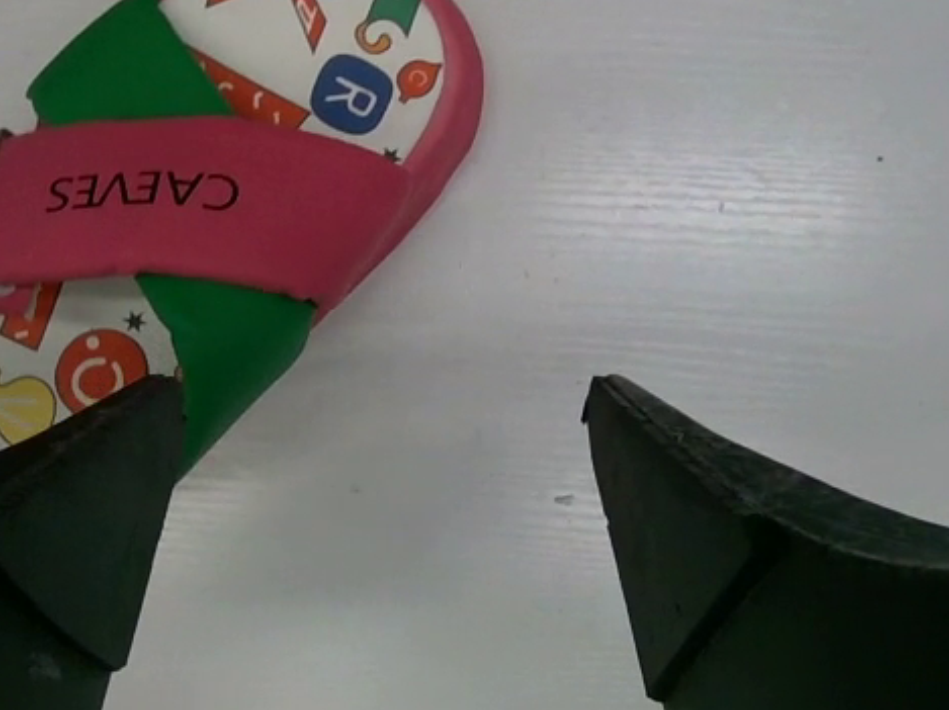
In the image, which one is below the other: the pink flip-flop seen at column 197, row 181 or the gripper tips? In the image, the gripper tips are below the pink flip-flop seen at column 197, row 181.
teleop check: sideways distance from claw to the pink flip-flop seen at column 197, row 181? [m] My estimate is 0.044 m to the left.
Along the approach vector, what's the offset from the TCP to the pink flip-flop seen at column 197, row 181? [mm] Around 56 mm forward.
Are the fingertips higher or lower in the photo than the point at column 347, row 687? The fingertips are higher in the photo.
